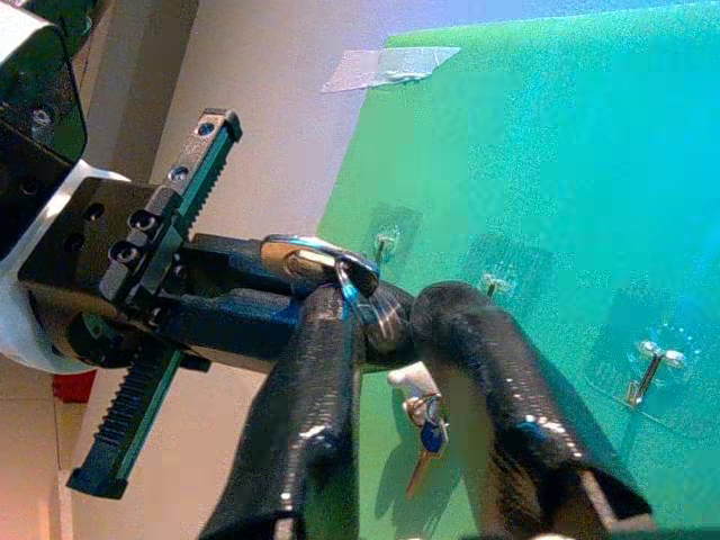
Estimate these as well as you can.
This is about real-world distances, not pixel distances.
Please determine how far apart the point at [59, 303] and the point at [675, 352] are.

9.4 inches

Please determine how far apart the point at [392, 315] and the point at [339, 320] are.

0.8 inches

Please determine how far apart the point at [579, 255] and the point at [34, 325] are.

9.4 inches

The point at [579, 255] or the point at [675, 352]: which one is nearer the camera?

the point at [675, 352]

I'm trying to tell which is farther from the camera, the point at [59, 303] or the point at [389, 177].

the point at [389, 177]

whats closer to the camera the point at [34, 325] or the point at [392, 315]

the point at [392, 315]

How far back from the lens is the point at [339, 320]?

3.4 inches

